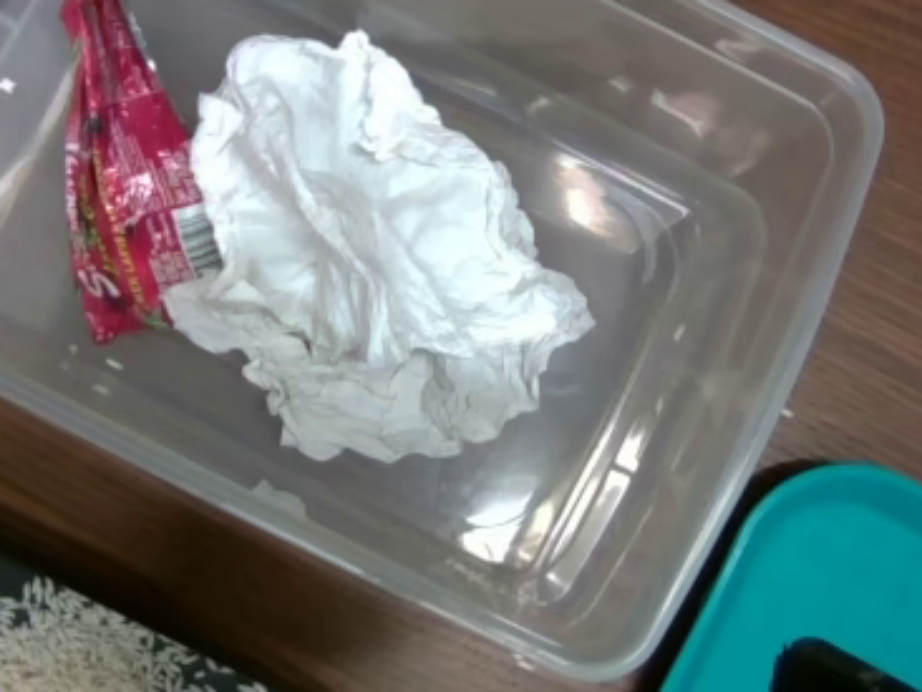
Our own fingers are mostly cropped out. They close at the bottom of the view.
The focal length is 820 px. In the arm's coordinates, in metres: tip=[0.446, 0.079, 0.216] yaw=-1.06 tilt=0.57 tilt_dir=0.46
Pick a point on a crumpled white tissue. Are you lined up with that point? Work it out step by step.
Crumpled white tissue: pixel (369, 240)
Going straight down, the gripper lands at: (359, 538)
Error right in the picture ≈ 0.001 m
Error up in the picture ≈ 0.107 m
Picture right, in the arm's axes = (cos(yaw), sin(yaw)) = (cos(-1.06), sin(-1.06)) = (0.489, -0.872)
Picture up, in the arm's axes = (-sin(yaw), cos(yaw)) = (0.872, 0.489)
Move = error right × picture right + error up × picture up = 0.001 × (0.489, -0.872) + 0.107 × (0.872, 0.489) = (0.094, 0.051) m
Target = tip + move = (0.446, 0.079) + (0.094, 0.051) = (0.540, 0.130) m
Length of the move = √(0.094² + 0.051²) = 0.107 m
Lined up (within 0.02 m)? 0.107 ≥ 0.02, so no
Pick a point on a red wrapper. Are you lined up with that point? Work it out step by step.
Red wrapper: pixel (109, 157)
Going straight down, the gripper lands at: (359, 538)
Error right in the picture ≈ -0.094 m
Error up in the picture ≈ 0.139 m
Picture right, in the arm's axes = (cos(yaw), sin(yaw)) = (cos(-1.06), sin(-1.06)) = (0.489, -0.872)
Picture up, in the arm's axes = (-sin(yaw), cos(yaw)) = (0.872, 0.489)
Move = error right × picture right + error up × picture up = -0.094 × (0.489, -0.872) + 0.139 × (0.872, 0.489) = (0.075, 0.150) m
Target = tip + move = (0.446, 0.079) + (0.075, 0.150) = (0.521, 0.229) m
Length of the move = √(0.075² + 0.150²) = 0.168 m
Lined up (within 0.02 m)? 0.168 ≥ 0.02, so no
